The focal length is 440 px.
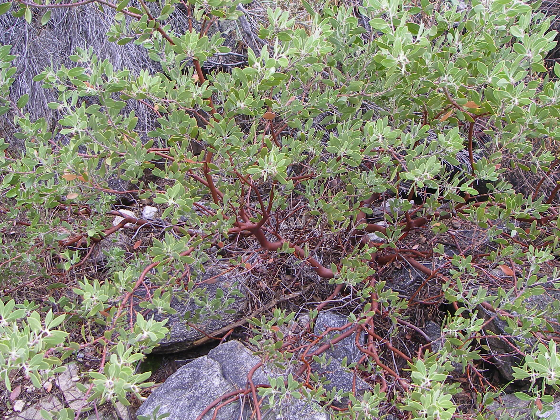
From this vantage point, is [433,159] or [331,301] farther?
[331,301]

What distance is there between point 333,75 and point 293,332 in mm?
1265

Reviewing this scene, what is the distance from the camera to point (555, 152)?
2.33 metres

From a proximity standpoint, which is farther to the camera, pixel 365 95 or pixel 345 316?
pixel 345 316

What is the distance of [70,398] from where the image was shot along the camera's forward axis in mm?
2537

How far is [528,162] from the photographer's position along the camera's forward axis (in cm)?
194

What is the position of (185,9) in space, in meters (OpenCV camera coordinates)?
(-0.71, -1.52, 3.40)

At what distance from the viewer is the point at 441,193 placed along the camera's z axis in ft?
8.14

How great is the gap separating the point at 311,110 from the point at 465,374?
1.51 metres

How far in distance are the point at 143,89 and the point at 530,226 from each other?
5.79ft

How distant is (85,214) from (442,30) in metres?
2.02

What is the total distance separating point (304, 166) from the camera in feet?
7.43

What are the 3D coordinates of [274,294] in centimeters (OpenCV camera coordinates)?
(-3, 50, 258)

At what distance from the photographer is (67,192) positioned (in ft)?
6.21

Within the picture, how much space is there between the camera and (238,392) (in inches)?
72.5

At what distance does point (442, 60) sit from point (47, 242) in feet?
6.26

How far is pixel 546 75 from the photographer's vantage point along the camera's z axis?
1.83 meters

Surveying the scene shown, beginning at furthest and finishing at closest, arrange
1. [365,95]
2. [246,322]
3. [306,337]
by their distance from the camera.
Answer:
1. [246,322]
2. [306,337]
3. [365,95]

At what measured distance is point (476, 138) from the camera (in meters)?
2.44

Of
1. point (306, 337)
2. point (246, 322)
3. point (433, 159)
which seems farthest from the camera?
point (246, 322)

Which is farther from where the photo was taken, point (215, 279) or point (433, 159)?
point (215, 279)

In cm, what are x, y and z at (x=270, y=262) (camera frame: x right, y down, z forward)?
(-5, 28, 237)

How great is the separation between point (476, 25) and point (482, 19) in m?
0.02
